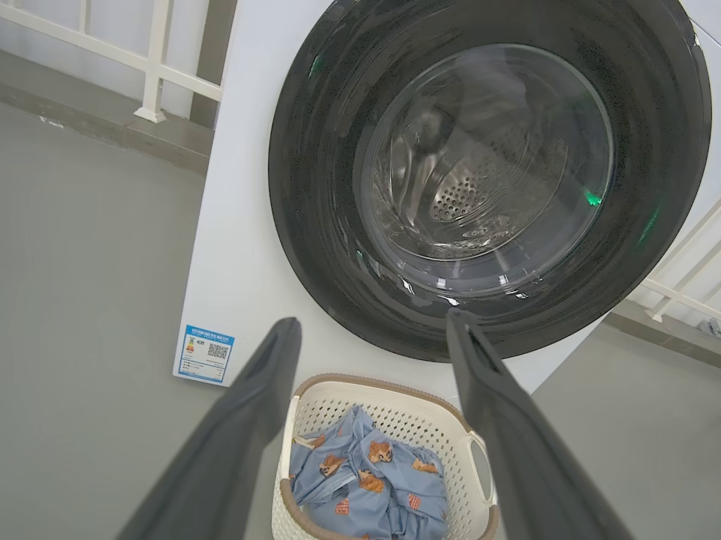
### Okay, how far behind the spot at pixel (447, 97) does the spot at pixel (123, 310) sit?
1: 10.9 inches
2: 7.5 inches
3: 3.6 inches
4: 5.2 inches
1

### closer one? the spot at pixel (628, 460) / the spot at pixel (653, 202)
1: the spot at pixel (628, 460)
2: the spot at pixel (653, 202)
2

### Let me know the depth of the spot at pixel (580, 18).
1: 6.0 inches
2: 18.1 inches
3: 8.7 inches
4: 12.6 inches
4

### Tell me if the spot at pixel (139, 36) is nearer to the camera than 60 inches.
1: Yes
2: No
1

